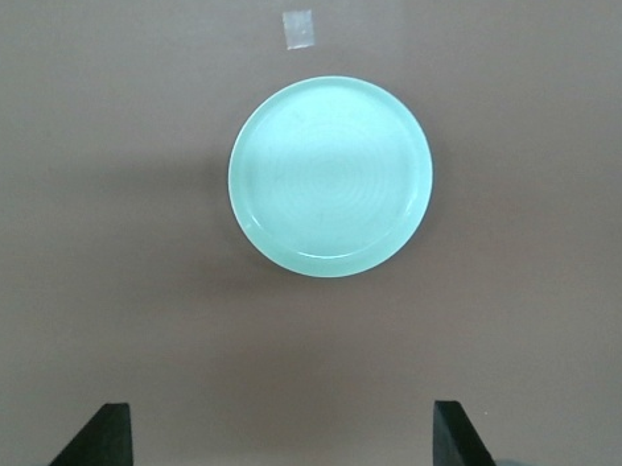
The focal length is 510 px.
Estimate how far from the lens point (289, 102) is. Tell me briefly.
Looking through the camera, point (289, 102) is about 44.7 cm away.
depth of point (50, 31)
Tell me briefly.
From the viewpoint of this photo, point (50, 31) is 41.4 cm away.
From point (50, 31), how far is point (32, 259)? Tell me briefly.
The segment joining point (50, 31) and point (32, 259) has a length of 20.3 cm.
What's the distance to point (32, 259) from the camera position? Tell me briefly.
From the viewpoint of this photo, point (32, 259) is 47.1 cm away.
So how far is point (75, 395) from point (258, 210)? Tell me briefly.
Taking depth into account, point (75, 395) and point (258, 210) are 26.5 cm apart.
